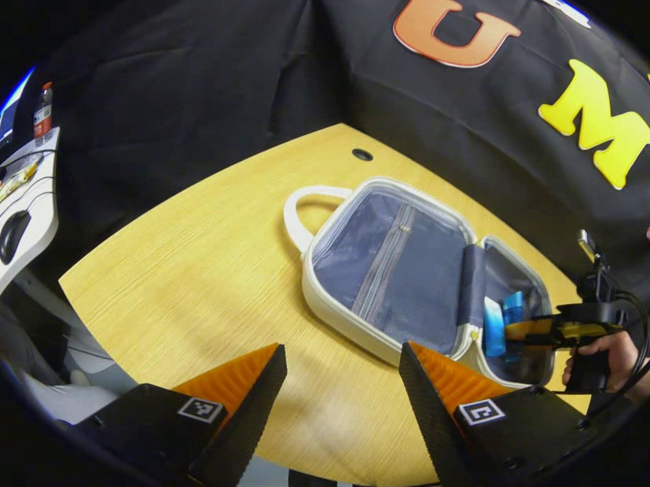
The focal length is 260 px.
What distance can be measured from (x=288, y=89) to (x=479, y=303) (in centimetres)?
76.9

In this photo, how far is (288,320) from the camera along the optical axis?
0.795 ft

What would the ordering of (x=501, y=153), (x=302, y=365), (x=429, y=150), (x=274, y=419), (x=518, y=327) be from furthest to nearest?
(x=429, y=150)
(x=501, y=153)
(x=518, y=327)
(x=302, y=365)
(x=274, y=419)

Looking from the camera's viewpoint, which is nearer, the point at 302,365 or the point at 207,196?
the point at 302,365

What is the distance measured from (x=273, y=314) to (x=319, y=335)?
53 mm

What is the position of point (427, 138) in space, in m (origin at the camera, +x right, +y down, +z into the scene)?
(0.260, -0.312, 0.555)

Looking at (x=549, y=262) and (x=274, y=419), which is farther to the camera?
(x=549, y=262)

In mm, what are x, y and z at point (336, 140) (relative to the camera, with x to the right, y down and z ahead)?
(23, -276, 547)

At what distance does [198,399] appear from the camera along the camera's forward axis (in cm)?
7.0

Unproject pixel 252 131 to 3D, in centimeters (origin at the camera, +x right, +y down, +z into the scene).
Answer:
(-23.7, -39.9, 69.7)

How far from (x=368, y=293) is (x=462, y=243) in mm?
205

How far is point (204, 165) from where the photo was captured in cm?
70.1

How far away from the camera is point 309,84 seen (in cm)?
59.2

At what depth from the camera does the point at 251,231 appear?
30.2 cm

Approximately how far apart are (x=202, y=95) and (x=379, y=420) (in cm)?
83.1

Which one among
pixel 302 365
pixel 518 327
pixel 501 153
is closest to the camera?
pixel 302 365

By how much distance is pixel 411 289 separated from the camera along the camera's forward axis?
0.258 m

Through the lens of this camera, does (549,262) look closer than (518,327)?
No

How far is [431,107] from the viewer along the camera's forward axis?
492 millimetres

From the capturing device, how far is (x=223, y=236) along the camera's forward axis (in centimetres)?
28.4

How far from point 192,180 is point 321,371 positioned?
76.1 cm

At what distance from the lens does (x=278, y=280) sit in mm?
270

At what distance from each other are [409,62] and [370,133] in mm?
264
